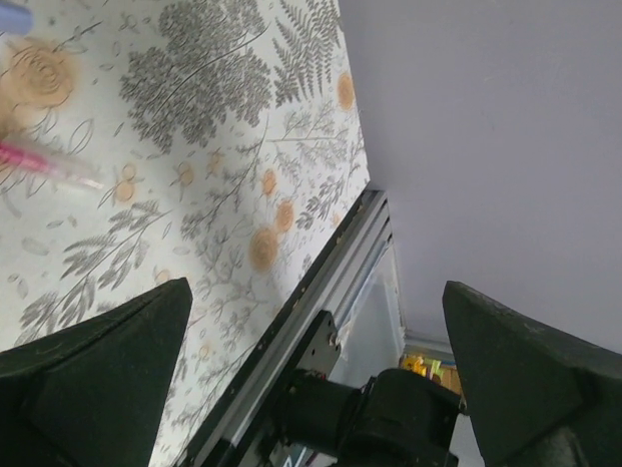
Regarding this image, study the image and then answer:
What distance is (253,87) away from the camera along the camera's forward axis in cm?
33.5

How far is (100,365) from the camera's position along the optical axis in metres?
0.091

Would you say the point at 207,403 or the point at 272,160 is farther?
the point at 272,160

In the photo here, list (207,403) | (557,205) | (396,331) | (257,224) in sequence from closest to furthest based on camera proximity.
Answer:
1. (207,403)
2. (257,224)
3. (557,205)
4. (396,331)

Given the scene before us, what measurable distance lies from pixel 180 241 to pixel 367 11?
33.3 cm

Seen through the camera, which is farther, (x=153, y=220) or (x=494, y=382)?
(x=153, y=220)

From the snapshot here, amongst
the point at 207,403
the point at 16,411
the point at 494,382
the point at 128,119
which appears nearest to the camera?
the point at 16,411

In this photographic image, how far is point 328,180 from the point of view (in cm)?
45.4

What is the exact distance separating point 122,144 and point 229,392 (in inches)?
8.16

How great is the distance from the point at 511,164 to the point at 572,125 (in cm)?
7.5

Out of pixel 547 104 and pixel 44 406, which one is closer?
pixel 44 406

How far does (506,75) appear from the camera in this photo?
17.46 inches

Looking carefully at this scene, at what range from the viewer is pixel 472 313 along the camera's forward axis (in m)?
0.121

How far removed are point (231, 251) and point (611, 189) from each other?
42.3 cm

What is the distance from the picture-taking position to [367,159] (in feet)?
1.893

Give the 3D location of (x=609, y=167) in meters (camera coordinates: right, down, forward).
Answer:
(0.323, -0.071, 0.455)

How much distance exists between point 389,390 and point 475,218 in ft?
1.005

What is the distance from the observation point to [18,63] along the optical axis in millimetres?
191

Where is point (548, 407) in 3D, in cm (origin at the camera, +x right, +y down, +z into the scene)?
(4.5, 3.3, 8.0)

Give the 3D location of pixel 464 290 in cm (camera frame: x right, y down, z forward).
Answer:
(4.7, 1.7, 13.0)

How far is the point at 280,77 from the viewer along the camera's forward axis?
1.202 feet

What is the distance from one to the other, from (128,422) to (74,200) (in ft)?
0.491

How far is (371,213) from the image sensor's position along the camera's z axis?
569mm
